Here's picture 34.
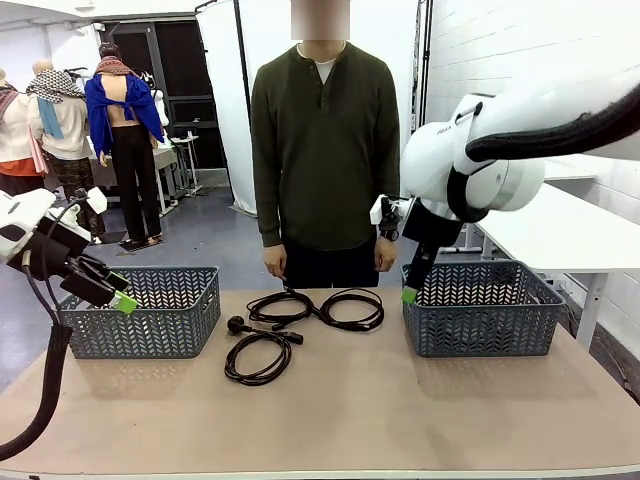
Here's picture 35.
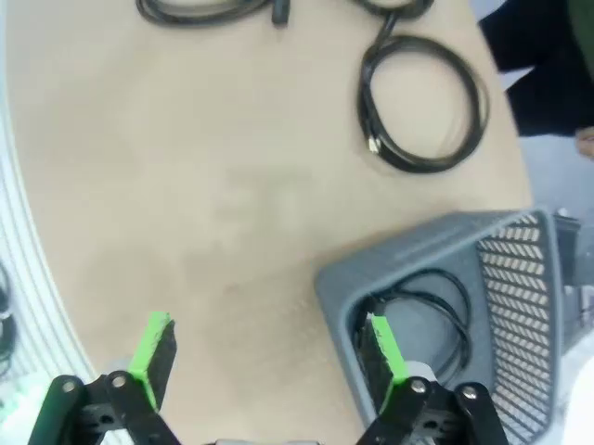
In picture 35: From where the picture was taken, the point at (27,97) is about 27.1 centimetres away.
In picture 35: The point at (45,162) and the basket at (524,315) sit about 55.3 centimetres from each other.
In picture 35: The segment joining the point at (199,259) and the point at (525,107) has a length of 78.0 centimetres.
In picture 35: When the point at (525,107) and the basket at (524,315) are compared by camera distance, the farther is the point at (525,107).
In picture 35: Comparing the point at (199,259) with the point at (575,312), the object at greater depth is the point at (575,312).
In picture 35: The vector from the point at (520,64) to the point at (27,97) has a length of 96.6 centimetres.
